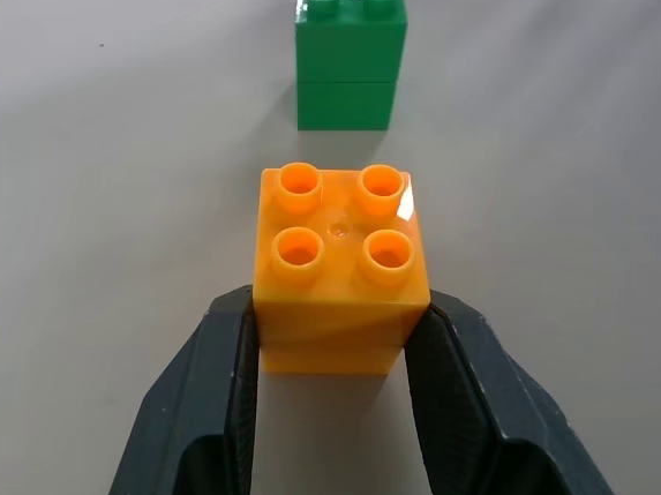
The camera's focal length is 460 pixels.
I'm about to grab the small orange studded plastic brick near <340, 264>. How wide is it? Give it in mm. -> Roughly 32 mm.
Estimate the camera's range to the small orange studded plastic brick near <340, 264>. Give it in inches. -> About 3.4 in.
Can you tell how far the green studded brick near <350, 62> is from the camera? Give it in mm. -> 135 mm, roughly.
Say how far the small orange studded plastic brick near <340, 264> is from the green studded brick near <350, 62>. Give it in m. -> Looks like 0.080 m.
